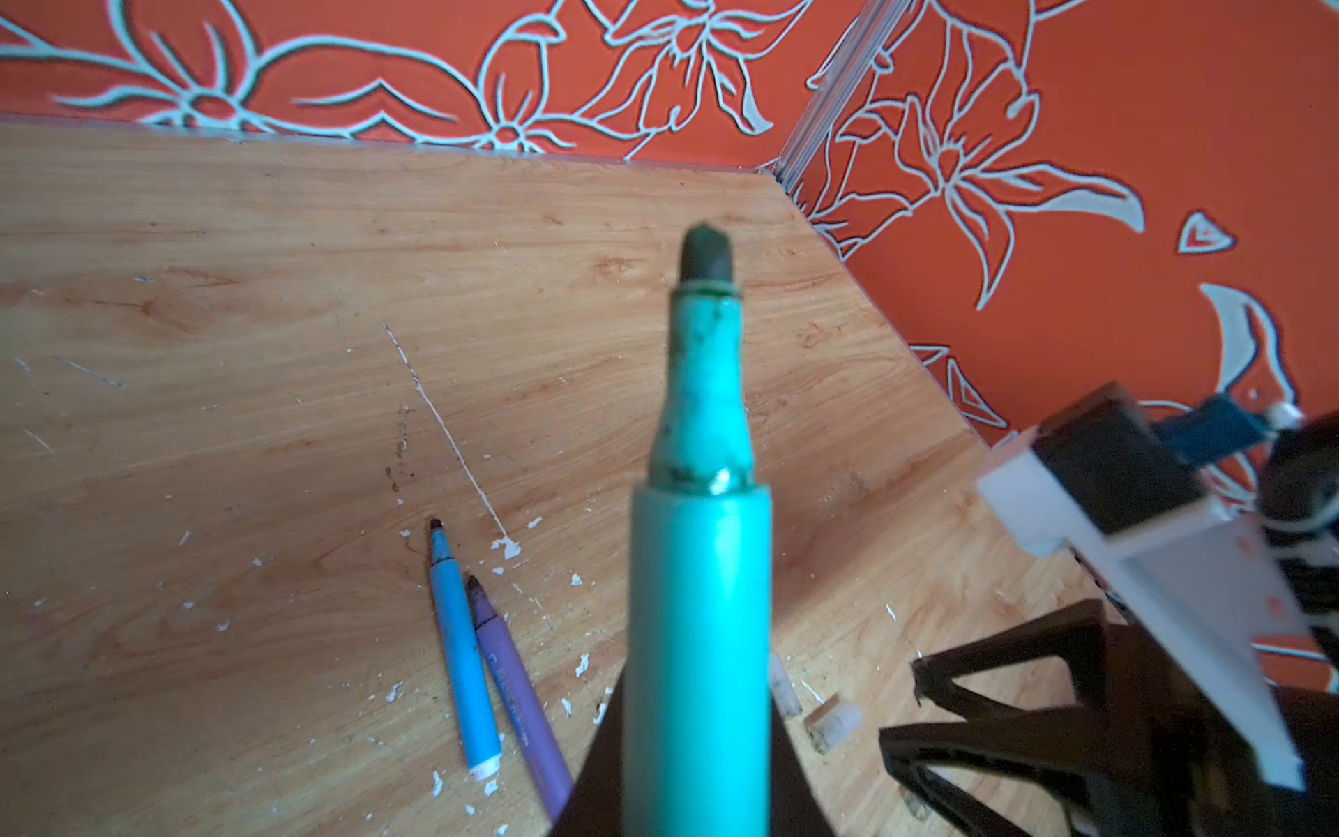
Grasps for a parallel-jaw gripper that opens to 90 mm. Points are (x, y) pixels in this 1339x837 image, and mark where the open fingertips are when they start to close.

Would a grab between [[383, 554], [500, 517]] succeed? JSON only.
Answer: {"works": false, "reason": "off_balance"}

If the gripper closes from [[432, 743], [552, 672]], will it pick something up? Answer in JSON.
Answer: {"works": true}

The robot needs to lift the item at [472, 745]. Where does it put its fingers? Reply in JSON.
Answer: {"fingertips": [[418, 667], [526, 611]]}

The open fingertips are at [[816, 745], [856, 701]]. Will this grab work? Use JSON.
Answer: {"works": true}

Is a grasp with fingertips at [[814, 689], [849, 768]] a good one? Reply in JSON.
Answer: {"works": true}

